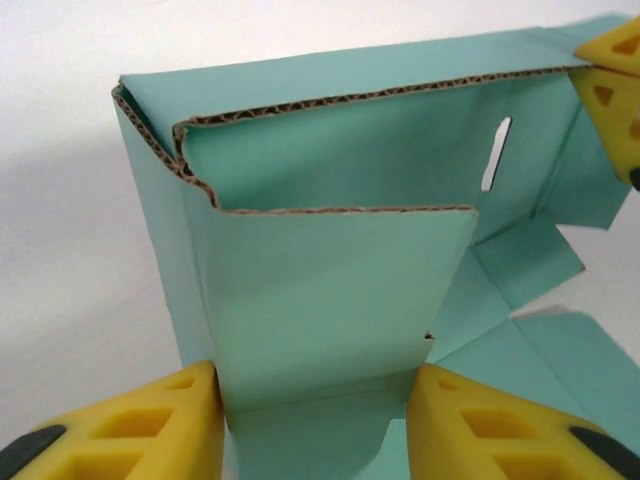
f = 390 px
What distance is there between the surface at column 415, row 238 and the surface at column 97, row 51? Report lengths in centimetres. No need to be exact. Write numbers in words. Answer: twenty-one centimetres
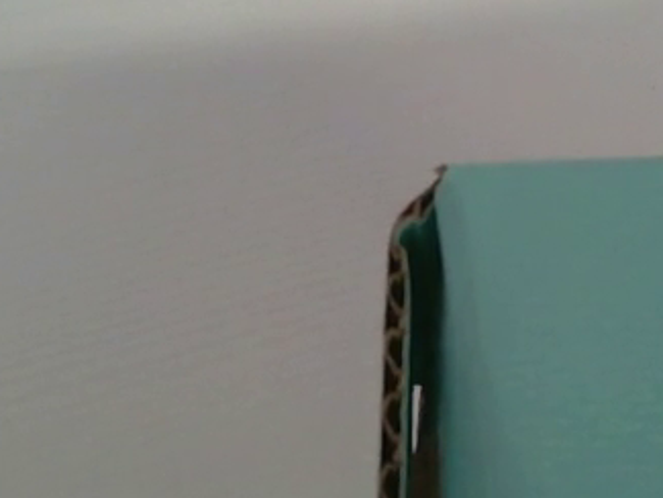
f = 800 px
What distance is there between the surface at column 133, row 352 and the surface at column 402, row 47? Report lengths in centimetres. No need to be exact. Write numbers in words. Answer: twelve centimetres
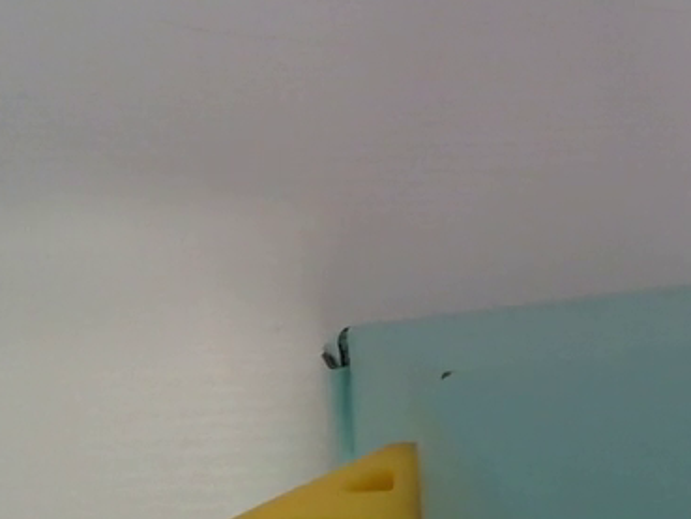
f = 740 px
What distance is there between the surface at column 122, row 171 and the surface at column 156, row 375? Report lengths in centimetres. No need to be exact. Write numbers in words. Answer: six centimetres
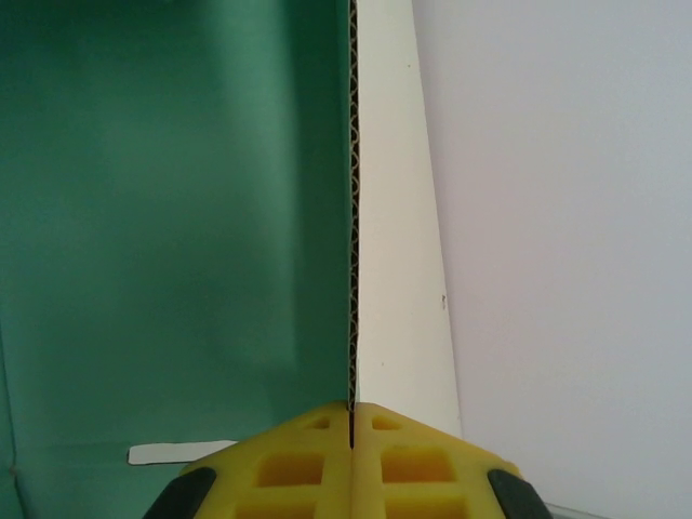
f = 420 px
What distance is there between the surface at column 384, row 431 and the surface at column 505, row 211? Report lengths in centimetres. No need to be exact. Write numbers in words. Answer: forty-six centimetres
